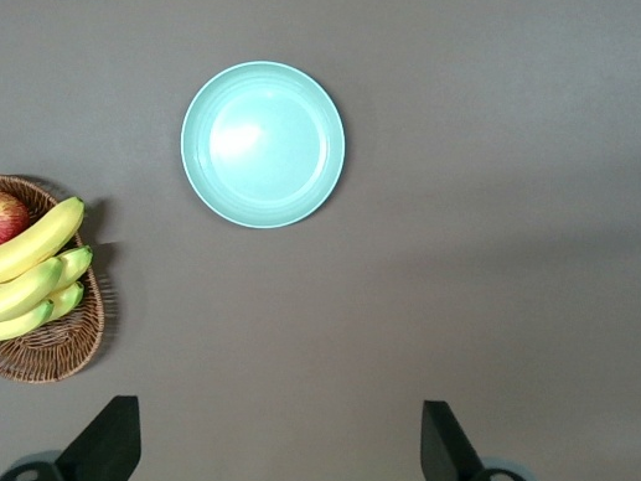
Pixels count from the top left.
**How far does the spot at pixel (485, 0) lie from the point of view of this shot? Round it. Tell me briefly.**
Around 58cm.

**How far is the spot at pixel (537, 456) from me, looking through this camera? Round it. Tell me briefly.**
68cm, roughly.

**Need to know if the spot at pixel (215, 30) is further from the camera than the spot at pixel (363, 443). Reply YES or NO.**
NO

